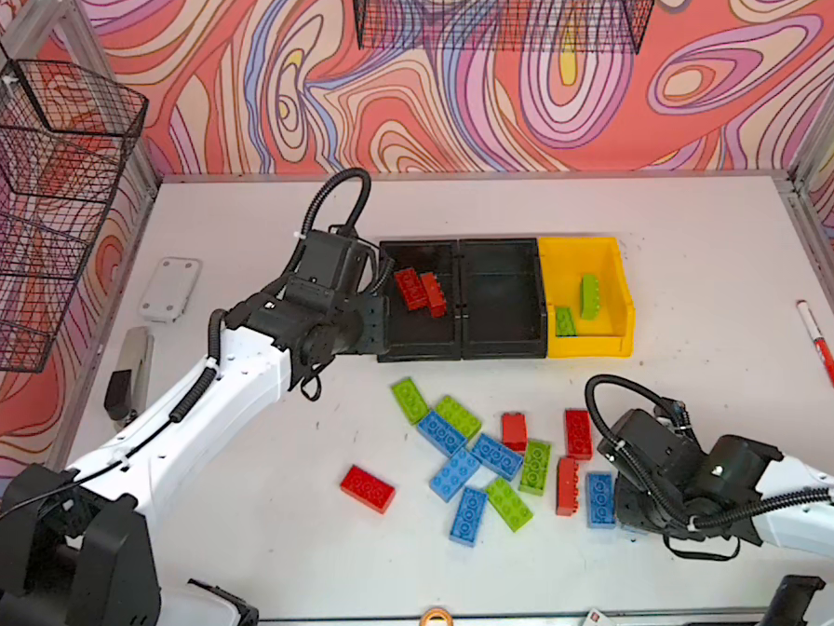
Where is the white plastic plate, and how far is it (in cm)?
(173, 282), 107.3 cm
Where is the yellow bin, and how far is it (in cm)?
(564, 263), 107.8 cm
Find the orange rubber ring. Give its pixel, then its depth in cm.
(436, 612), 77.1 cm
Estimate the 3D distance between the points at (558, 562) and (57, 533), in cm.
56.8
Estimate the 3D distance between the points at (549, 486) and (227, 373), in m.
0.500
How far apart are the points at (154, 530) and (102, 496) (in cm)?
4.4
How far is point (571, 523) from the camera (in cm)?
84.9
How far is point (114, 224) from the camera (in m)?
1.162
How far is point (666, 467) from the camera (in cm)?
64.9
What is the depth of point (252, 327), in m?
0.583
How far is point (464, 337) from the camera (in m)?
0.962
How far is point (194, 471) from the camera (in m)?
0.498
